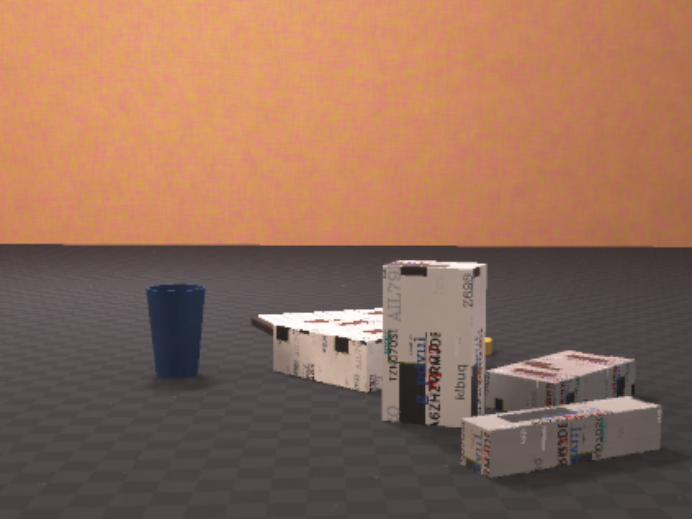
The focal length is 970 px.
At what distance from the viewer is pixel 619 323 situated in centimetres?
164.7

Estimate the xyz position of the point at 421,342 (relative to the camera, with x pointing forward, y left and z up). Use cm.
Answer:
(98.0, -7.7, -8.5)

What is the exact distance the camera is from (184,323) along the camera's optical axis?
1.202 meters

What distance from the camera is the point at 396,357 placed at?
3.251ft

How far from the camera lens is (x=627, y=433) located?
2.856ft

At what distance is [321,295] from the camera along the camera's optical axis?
79.37 inches

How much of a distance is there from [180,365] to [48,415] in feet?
0.671

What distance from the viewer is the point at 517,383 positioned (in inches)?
40.30

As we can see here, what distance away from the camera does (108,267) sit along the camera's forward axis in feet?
8.432

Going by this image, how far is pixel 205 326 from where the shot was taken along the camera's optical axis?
5.299 feet

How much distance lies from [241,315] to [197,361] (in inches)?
20.29

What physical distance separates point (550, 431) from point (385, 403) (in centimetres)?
21.7

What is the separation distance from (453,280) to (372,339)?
0.205 m

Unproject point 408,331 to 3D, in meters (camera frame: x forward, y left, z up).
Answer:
(0.984, -0.064, -0.074)

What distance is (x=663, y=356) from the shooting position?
1.350m

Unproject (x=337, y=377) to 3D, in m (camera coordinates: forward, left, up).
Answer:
(1.167, 0.010, -0.142)
